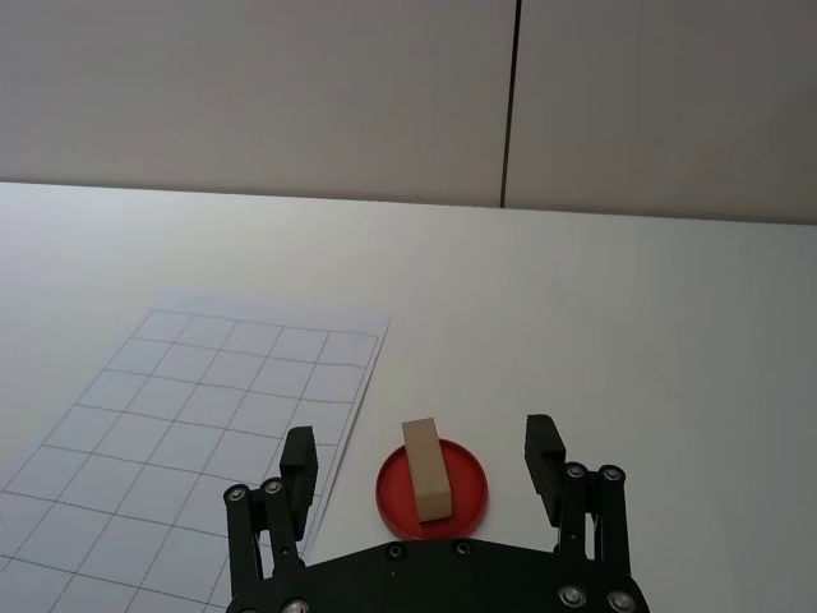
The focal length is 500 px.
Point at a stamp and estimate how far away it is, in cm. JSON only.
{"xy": [425, 469], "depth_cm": 26.6}
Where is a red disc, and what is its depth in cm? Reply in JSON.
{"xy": [469, 494], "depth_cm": 28.6}
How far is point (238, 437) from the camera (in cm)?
32.7
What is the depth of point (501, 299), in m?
0.411
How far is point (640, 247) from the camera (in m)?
0.446
